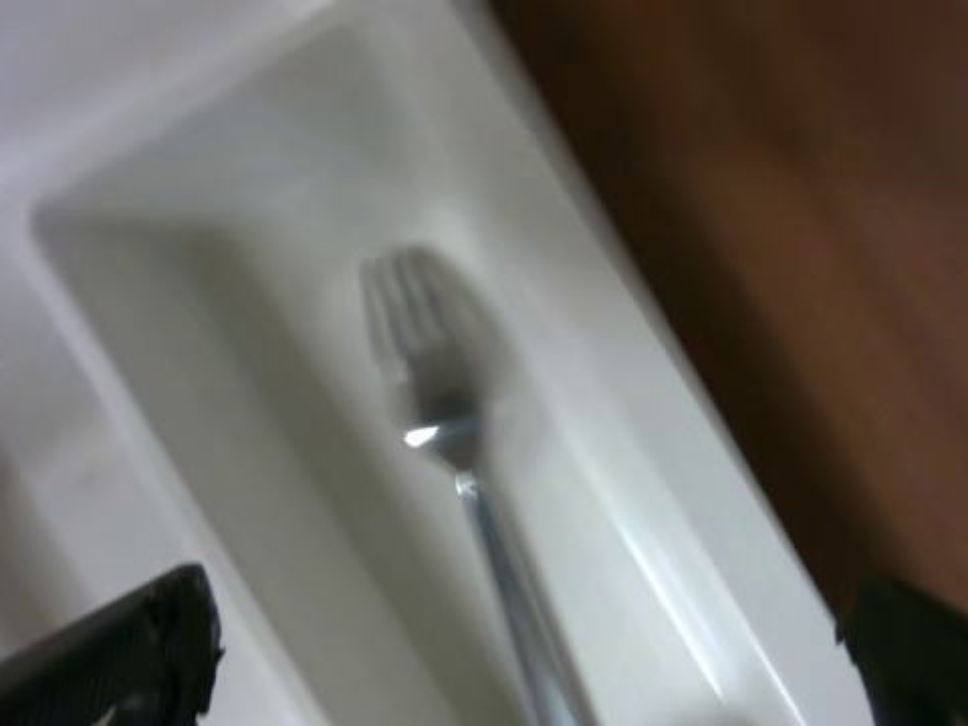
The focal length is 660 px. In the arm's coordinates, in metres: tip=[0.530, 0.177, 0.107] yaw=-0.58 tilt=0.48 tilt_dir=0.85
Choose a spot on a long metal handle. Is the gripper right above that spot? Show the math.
Long metal handle: pixel (543, 682)
Going straight down, the gripper lands at: (507, 488)
Offset right in the image ~ 0.013 m
Offset up in the image ~ -0.061 m
Image right, in the arm's axes = (cos(yaw), sin(yaw)) = (cos(-0.58), sin(-0.58)) = (0.836, -0.548)
Image up, in the arm's axes = (-sin(yaw), cos(yaw)) = (0.548, 0.836)
Move = offset right * image right + offset up * image up = 0.013 * (0.836, -0.548) + (-0.061) * (0.548, 0.836) = (-0.023, -0.058) m
Target = tip + move = (0.530, 0.177) + (-0.023, -0.058) = (0.507, 0.119) m
Distance to move = sqrt((-0.023)**2 + (-0.058)**2) = 0.062 m
Lined up (within 0.02 m)? 0.062 >= 0.02, so no
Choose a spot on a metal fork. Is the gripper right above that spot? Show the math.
Metal fork: pixel (412, 339)
Going straight down, the gripper lands at: (507, 488)
Offset right in the image ~ -0.029 m
Offset up in the image ~ 0.047 m
Image right, in the arm's axes = (cos(yaw), sin(yaw)) = (cos(-0.58), sin(-0.58)) = (0.836, -0.548)
Image up, in the arm's axes = (-sin(yaw), cos(yaw)) = (0.548, 0.836)
Move = offset right * image right + offset up * image up = -0.029 * (0.836, -0.548) + 0.047 * (0.548, 0.836) = (0.002, 0.055) m
Target = tip + move = (0.530, 0.177) + (0.002, 0.055) = (0.532, 0.232) m
Distance to move = sqrt(0.002**2 + 0.055**2) = 0.055 m
Lined up (within 0.02 m)? 0.055 >= 0.02, so no
